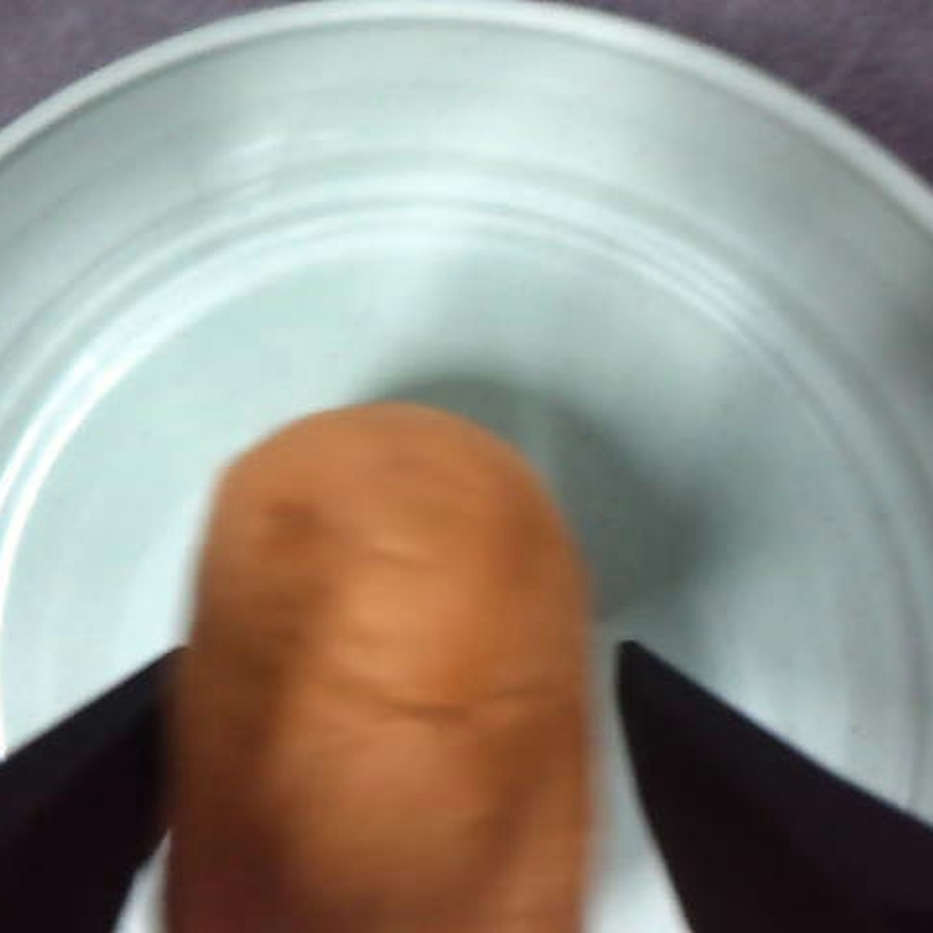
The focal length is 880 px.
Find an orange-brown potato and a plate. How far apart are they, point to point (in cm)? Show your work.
Orange-brown potato: pixel (381, 759), depth ≈ 8.6 cm
Plate: pixel (554, 224), depth ≈ 12.6 cm
Gap across the image ≈ 6.8 cm
Depth gap = 12.6 - 8.6 = 4.0 cm
Total distance = √(gap across the image² + depth gap²) = √(6.8² + 4.0²) = 7.9 cm
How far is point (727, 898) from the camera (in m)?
0.093
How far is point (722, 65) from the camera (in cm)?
10.8
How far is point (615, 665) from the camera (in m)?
0.128
